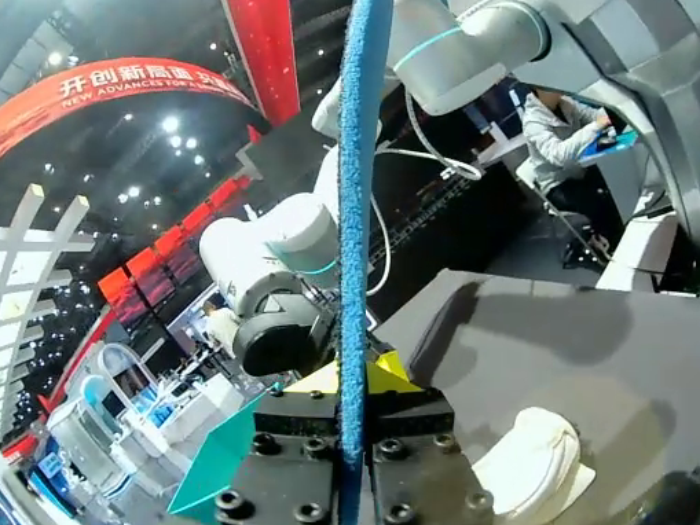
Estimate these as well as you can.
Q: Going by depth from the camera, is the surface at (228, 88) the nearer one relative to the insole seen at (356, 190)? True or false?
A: false
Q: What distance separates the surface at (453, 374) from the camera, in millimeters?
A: 494 millimeters
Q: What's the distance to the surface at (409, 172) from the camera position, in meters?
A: 2.492 meters
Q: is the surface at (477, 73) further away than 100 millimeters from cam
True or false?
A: true
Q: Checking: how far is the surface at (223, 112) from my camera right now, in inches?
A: 174.0 inches
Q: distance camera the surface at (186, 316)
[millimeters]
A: 5239 millimeters
